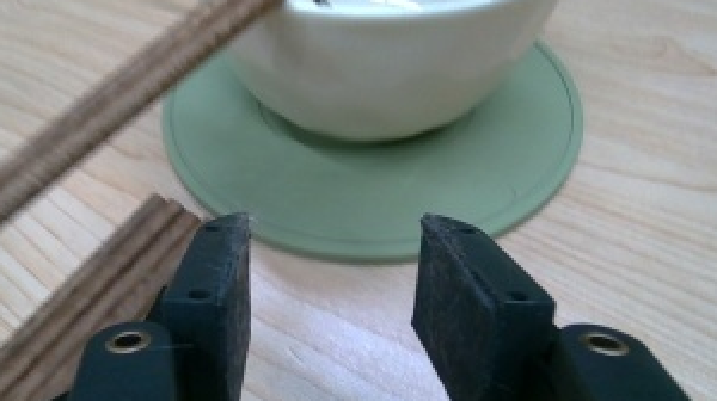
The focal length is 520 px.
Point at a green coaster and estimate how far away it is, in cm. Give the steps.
Pixel: (333, 196)
Edge pixels: (174, 162), (578, 147)
Apparent span = √((578 − 174)² + (162 − 147)²) = 404 px
Real span ≈ 14.4 cm
Depth = focal length × real span ÷ apparent span = 520 × 14.4 ÷ 404 = 18.5 cm
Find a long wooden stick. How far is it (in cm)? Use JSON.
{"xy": [194, 39], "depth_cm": 11.2}
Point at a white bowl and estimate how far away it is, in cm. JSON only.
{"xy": [376, 65], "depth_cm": 13.4}
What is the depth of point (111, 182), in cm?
19.1
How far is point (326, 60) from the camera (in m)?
0.136
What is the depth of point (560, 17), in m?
0.236
